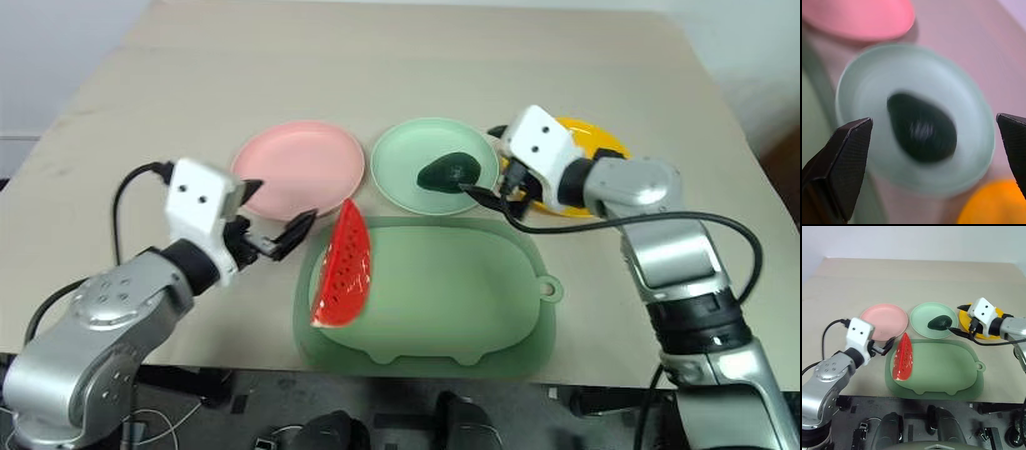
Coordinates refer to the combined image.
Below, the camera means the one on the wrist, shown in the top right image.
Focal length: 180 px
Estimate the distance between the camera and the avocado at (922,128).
approx. 17.0 centimetres
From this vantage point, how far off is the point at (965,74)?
approx. 27.0 centimetres
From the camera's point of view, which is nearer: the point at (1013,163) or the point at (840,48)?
the point at (1013,163)
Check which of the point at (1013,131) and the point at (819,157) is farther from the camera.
the point at (1013,131)
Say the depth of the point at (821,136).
approx. 16.4 centimetres
